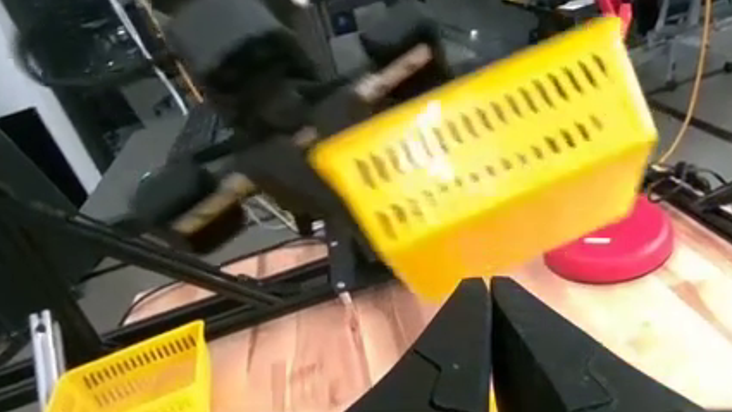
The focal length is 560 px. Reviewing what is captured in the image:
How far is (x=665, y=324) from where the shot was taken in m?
0.495

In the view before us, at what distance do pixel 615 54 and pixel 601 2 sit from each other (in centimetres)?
46.4

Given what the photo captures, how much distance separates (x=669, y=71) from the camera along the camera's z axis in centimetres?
325.5

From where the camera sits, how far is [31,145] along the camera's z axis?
3.453 metres

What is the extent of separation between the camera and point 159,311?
801mm

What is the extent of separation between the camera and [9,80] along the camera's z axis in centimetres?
324.8

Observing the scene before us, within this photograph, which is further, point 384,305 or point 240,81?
point 384,305

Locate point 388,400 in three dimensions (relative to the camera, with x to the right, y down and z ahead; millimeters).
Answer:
(3, 21, 62)

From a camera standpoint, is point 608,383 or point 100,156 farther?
point 100,156

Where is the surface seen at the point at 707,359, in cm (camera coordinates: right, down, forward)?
(29.4, 13.3, 44.6)

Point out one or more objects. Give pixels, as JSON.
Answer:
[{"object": "raised basket", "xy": [490, 168]}]

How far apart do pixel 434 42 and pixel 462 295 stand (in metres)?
0.235

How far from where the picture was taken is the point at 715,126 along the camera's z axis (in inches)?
104.71

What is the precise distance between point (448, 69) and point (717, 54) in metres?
3.960

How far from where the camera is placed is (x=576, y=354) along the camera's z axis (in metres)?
0.070

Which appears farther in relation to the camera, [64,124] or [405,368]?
[64,124]

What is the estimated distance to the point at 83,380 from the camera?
2.083 ft

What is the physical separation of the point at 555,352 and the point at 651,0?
371.5 cm
